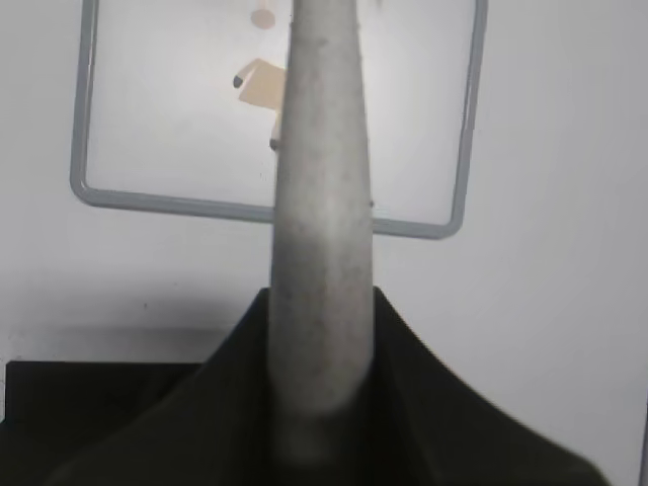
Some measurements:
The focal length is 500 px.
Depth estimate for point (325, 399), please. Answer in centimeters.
Approximately 8.3 centimeters
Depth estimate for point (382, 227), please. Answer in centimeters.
Approximately 29.5 centimeters
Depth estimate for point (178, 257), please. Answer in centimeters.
Approximately 28.4 centimeters
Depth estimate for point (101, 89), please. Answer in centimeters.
Approximately 26.7 centimeters
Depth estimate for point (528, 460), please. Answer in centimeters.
Approximately 5.8 centimeters
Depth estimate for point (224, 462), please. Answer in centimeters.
Approximately 5.8 centimeters
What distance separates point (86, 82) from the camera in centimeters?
Approximately 26.6 centimeters
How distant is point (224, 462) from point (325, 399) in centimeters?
Approximately 2.8 centimeters
